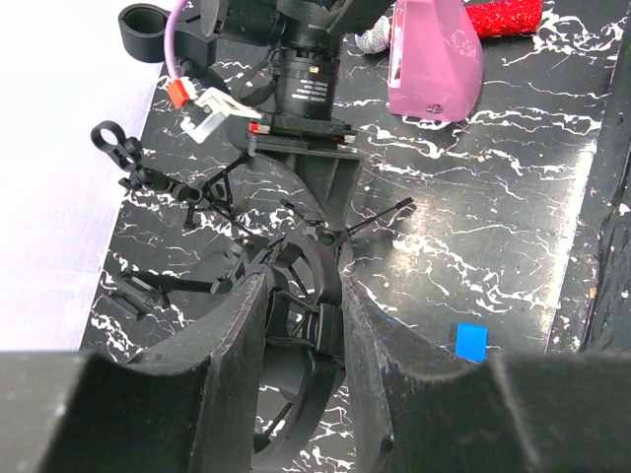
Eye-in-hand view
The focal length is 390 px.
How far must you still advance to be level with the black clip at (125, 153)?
254 mm
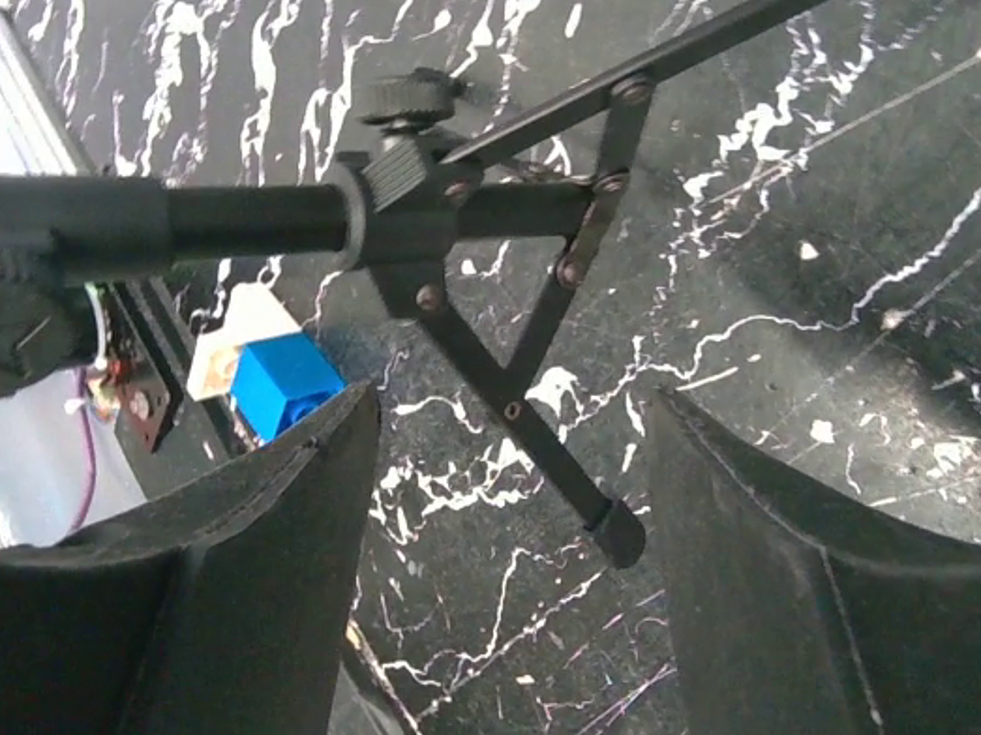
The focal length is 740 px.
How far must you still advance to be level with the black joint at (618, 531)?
11 mm
